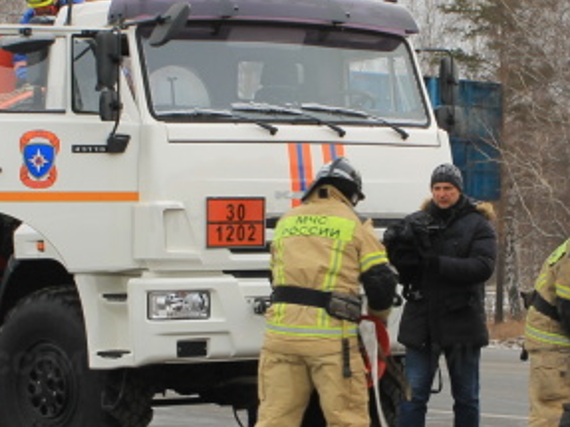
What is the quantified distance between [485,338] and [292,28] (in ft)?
7.43

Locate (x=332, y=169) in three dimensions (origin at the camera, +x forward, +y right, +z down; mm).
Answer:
(8525, 246, -226)

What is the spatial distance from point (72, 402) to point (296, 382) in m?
2.22

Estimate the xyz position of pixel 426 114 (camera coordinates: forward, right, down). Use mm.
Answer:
(10576, 903, -636)

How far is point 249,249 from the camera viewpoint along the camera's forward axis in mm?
9678

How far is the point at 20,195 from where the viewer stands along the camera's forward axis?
9.87m

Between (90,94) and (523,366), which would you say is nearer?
(90,94)

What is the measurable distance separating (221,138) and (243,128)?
15 centimetres

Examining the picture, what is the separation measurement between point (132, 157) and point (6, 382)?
5.81 ft

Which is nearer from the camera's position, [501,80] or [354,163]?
[354,163]

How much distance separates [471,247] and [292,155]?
1.20 m

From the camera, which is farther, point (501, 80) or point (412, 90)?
point (501, 80)

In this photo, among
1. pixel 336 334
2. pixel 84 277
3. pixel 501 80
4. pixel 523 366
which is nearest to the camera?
pixel 336 334

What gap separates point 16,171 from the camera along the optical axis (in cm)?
986

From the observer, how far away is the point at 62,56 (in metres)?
10.1

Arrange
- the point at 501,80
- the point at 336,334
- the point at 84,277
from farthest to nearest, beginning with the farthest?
the point at 501,80, the point at 84,277, the point at 336,334

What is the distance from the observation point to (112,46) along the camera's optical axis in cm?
963

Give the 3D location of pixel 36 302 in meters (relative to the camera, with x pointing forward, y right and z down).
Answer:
(10.27, -1.53, 0.55)

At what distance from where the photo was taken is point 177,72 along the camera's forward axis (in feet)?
32.4

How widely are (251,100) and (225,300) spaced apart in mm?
1270

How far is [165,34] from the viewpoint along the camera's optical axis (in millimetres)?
9548

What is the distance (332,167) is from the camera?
8556 millimetres

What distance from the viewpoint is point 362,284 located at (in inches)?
335
